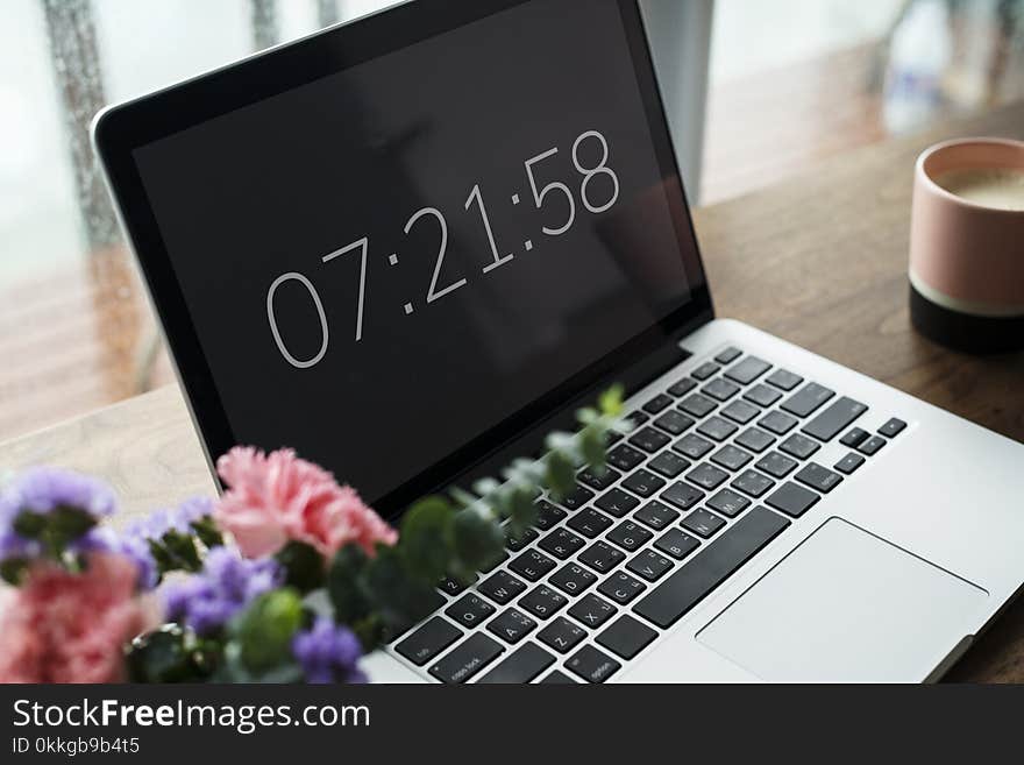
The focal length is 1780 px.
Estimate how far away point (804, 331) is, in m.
0.984
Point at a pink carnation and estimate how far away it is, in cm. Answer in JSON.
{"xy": [292, 504], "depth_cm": 54.7}
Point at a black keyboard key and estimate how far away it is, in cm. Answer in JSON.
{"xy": [710, 567], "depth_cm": 78.5}
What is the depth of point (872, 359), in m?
0.960
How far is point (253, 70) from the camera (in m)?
0.746
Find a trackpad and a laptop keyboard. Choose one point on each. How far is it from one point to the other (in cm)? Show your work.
Trackpad: pixel (846, 614), depth: about 76.1 cm
Laptop keyboard: pixel (651, 525), depth: about 80.6 cm
Offset in the image plane: about 8.7 cm
Depth offset = 80.6 - 76.1 = 4.5 cm
Straight-line distance = sqrt(offset in the image plane^2 + depth offset^2) = sqrt(8.7^2 + 4.5^2) = 9.8 cm
